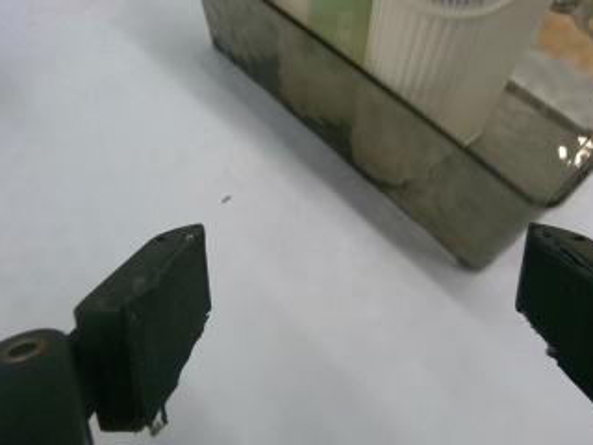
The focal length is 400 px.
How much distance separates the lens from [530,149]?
260 millimetres

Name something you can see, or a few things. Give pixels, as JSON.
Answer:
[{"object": "wire mesh basket", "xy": [454, 199]}]

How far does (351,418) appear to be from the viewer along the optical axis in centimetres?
18.9

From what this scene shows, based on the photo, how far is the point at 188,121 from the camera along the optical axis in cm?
27.9

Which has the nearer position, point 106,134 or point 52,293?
point 52,293

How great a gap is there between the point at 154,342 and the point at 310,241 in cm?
16.3

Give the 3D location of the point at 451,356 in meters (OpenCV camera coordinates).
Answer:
(0.079, 0.069, 0.200)

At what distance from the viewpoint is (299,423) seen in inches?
7.44

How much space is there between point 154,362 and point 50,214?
213 millimetres

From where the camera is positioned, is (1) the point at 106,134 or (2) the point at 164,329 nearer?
(2) the point at 164,329

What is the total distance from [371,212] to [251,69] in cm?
13.4

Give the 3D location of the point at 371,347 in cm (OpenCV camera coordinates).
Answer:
(3.9, 6.4, 20.4)

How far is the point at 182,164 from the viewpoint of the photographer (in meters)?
0.262

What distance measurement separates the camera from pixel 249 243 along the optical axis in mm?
234

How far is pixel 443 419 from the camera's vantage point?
0.187 m

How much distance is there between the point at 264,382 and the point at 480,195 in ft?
0.444

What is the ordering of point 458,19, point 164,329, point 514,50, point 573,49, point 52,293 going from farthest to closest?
point 573,49
point 52,293
point 514,50
point 458,19
point 164,329

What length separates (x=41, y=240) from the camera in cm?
23.9
